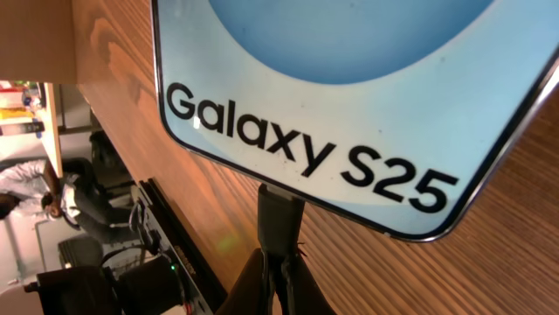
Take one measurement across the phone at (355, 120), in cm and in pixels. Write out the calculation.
Real span: about 9.0 cm
Endpoints: (162, 120), (528, 120)
Span in the image = 528 - 162 = 366 px
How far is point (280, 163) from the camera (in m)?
0.074
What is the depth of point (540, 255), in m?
0.122
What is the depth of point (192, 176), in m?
0.333
